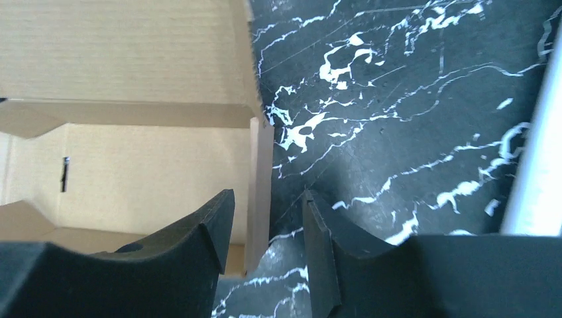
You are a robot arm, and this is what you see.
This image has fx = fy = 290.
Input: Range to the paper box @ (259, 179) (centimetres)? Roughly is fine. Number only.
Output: 17
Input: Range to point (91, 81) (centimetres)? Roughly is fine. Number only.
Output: 17
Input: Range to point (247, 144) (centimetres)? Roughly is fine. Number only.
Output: 22
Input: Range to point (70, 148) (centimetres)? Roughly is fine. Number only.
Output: 24
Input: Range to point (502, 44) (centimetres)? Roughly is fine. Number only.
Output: 19
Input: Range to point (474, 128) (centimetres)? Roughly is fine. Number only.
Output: 19
